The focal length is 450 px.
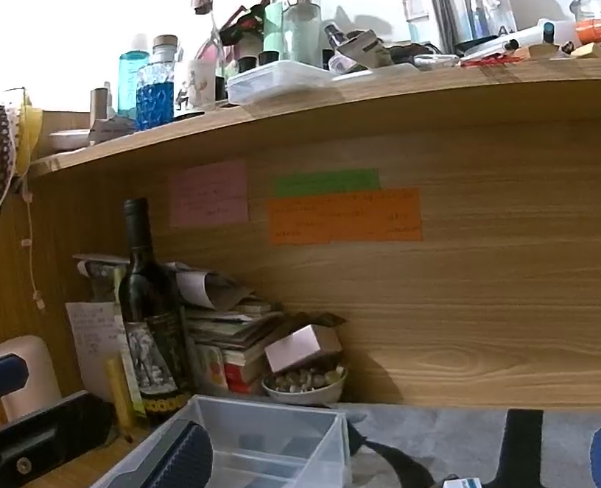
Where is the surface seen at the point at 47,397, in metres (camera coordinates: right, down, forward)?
(-0.324, 0.171, 0.480)

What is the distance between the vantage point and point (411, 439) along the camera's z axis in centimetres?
43.8

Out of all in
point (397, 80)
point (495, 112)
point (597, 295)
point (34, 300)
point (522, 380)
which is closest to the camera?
point (397, 80)

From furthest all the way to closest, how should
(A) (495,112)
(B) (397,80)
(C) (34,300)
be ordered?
(C) (34,300) > (A) (495,112) > (B) (397,80)

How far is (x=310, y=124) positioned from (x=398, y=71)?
0.127 meters

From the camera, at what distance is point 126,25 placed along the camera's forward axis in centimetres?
74.2

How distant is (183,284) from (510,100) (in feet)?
1.348

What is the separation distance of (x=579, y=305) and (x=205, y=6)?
53.7 cm

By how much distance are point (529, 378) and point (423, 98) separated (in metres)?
0.369

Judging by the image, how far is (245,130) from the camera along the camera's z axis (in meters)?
0.416

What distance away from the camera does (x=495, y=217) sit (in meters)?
0.487

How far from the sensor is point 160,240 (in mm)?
720

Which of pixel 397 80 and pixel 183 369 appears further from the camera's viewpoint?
pixel 183 369

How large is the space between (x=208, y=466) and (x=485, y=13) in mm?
499

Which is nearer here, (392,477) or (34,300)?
(392,477)

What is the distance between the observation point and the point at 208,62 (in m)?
0.428

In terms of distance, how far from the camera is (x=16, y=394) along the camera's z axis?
0.449 m

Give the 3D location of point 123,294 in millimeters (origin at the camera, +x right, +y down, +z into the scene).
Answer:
(-209, 52, 503)

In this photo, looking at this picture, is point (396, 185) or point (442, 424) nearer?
point (442, 424)

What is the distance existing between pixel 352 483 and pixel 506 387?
0.802ft

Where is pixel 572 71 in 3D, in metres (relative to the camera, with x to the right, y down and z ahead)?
(0.171, -0.121, 0.247)

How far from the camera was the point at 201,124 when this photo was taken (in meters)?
0.388

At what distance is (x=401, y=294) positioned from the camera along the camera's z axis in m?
0.551
